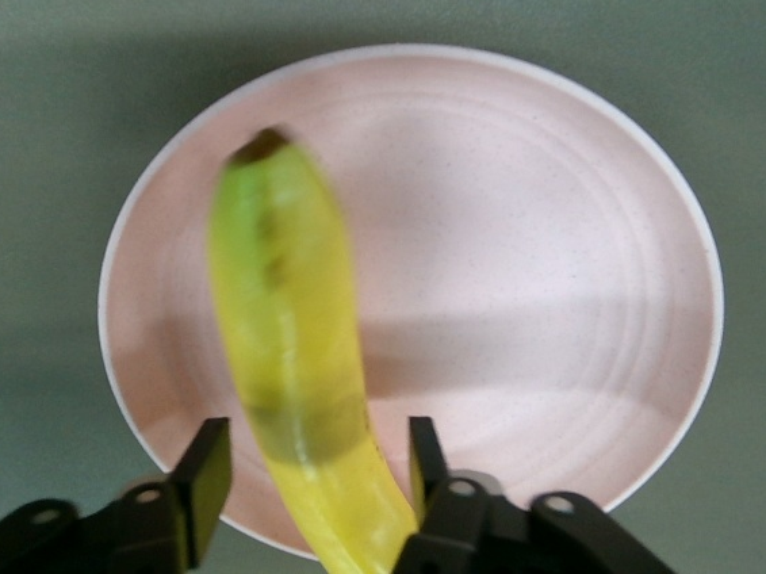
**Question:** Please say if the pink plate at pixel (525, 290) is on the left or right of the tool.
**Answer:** right

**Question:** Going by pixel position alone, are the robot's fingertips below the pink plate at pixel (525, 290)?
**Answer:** yes

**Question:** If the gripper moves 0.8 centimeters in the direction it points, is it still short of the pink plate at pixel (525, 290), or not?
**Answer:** yes

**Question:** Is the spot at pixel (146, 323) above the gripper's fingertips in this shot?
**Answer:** yes

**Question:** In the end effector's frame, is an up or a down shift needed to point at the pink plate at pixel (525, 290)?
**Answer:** up

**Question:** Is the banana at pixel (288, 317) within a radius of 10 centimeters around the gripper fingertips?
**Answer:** yes

